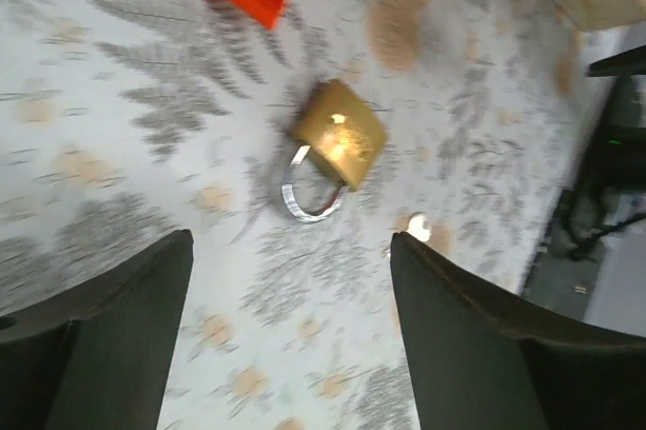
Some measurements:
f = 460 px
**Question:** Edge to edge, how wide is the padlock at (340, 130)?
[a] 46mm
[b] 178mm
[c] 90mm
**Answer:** [a]

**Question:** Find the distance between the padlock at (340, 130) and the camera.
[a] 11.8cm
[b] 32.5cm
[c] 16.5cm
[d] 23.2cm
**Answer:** [d]

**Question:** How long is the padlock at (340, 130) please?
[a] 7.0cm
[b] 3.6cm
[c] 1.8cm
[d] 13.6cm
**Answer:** [a]

